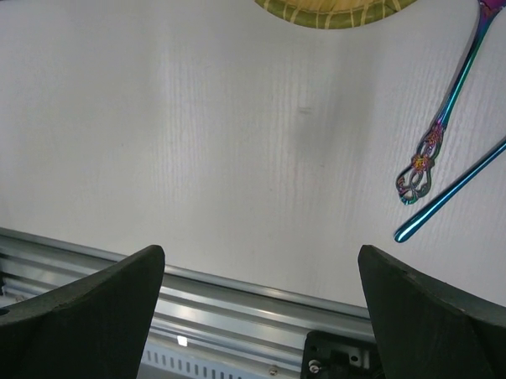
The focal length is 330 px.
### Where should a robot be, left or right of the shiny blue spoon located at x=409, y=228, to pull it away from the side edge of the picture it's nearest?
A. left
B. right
A

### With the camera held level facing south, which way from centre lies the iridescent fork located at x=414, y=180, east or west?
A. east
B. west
B

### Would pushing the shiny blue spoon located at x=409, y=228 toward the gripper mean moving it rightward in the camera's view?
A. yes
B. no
B

